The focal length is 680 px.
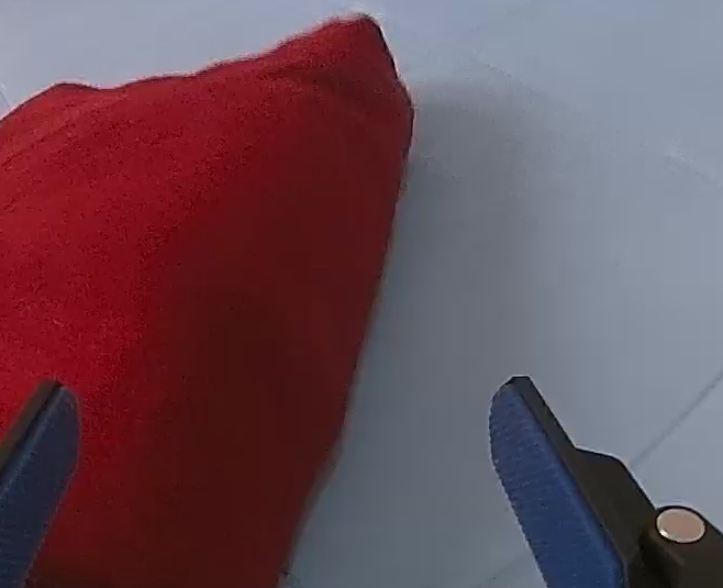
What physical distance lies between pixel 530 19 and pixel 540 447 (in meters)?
0.358

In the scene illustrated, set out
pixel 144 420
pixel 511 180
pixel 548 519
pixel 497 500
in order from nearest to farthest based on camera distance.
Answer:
pixel 548 519, pixel 144 420, pixel 497 500, pixel 511 180

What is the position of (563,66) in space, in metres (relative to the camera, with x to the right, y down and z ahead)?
(0.114, -0.122, 0.350)

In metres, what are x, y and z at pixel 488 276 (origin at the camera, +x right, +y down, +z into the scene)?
(0.050, -0.006, 0.265)

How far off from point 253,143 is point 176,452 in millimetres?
110

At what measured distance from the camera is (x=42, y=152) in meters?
0.246

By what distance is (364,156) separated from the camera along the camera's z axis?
10.07 inches

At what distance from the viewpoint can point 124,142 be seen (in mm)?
237

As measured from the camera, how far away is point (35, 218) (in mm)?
223

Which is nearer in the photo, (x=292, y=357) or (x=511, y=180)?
(x=292, y=357)

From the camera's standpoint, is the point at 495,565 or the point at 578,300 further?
the point at 578,300

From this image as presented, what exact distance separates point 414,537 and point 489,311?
0.092m

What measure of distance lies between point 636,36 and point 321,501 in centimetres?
31.0

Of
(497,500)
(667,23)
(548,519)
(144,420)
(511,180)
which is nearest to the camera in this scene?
(548,519)

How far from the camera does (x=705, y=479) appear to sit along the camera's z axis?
190mm

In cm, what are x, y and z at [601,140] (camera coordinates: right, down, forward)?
(11.6, -7.0, 30.4)

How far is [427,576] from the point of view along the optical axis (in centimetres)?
19.3

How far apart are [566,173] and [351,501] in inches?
6.80

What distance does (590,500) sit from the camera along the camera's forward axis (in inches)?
3.43

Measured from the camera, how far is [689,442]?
0.655ft

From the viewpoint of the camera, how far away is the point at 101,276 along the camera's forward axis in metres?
0.200

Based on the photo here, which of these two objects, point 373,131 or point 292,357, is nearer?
point 292,357

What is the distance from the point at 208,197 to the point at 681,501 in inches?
7.06
